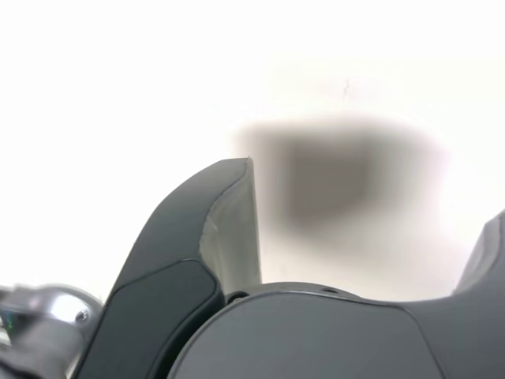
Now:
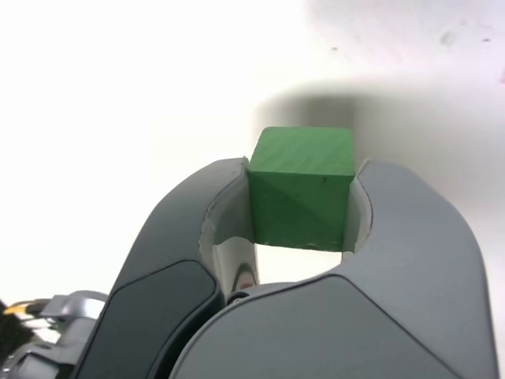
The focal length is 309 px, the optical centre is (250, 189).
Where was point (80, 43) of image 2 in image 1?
[214, 22]
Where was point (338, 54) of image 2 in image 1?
[449, 110]
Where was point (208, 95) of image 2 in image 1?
[319, 112]
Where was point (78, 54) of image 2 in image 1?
[207, 31]
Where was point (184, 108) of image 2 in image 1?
[289, 116]
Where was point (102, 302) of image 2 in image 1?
[82, 304]
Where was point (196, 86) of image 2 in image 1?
[311, 99]
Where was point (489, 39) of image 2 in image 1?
out of view
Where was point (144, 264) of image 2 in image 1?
on the gripper
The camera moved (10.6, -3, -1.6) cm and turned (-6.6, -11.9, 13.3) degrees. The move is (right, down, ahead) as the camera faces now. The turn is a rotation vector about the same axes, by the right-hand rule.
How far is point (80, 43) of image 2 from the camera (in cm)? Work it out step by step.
Match in image 1: (214, 22)
Lens distortion: small
With the camera's turn undone = (214, 22) rotated by (6.6, 11.9, -13.3) degrees = (234, -17)
Shift in x = 234 - 80 = 154 px
Pixels from centre = 234 - 250 = -16 px
Depth = (focal length × move right - pixels from centre × move ahead) / shift = (309 × 10.6 - (-16) × (-1.6)) / 154 = (3275.4 - 25.6) / 154 = 3249.8 / 154 = 21.1 cm
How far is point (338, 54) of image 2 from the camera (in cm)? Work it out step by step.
Match in image 1: (449, 110)
Lens distortion: small
With the camera's turn undone = (449, 110) rotated by (6.6, 11.9, -13.3) degrees = (533, -11)
Shift in x = 533 - 338 = 195 px
Pixels from centre = 533 - 250 = 283 px
Depth = (focal length × move right - pixels from centre × move ahead) / shift = (309 × 10.6 - 283 × (-1.6)) / 195 = (3275.4 - (-452.8)) / 195 = 3728.2 / 195 = 19.1 cm
